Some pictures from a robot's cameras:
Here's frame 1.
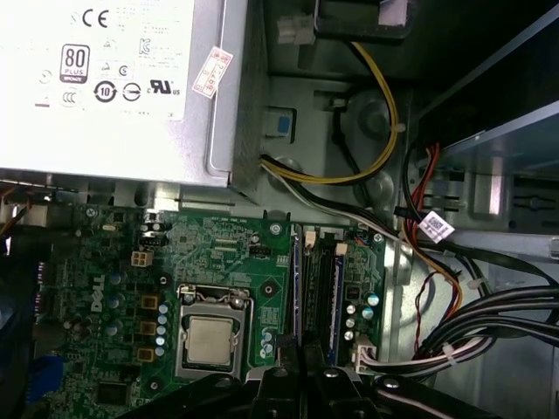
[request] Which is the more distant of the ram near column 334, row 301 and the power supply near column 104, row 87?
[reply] the ram
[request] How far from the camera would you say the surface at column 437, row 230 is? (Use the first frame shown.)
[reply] ~16.8 centimetres
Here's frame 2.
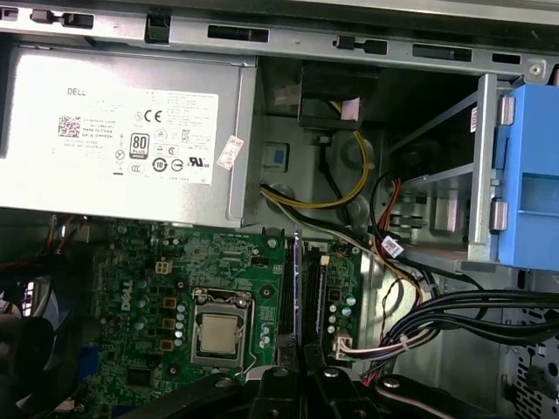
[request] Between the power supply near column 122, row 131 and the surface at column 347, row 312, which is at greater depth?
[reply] the surface at column 347, row 312
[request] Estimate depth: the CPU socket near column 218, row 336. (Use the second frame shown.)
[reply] ~29.4 centimetres
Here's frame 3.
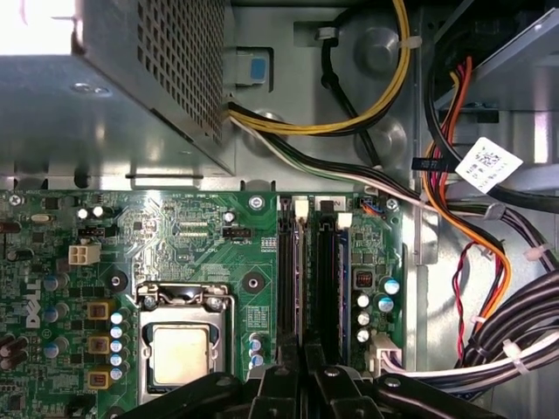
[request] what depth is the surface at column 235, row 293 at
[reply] ~18.6 centimetres
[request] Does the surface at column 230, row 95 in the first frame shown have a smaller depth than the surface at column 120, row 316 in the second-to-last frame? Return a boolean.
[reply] true
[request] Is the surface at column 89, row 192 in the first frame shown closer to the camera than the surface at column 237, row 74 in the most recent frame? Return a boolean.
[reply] false
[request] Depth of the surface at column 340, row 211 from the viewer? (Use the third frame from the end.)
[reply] ~24.4 centimetres
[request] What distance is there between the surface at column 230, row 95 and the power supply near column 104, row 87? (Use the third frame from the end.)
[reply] ~3.9 centimetres
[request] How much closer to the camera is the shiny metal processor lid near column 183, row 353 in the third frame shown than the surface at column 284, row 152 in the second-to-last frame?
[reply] 13.3 centimetres
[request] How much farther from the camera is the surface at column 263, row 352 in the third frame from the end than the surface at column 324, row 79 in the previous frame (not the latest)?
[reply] 8.1 centimetres
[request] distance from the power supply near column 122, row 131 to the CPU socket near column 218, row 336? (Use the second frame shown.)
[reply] ~19.6 centimetres
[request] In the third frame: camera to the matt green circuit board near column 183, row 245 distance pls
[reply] ~18.7 centimetres
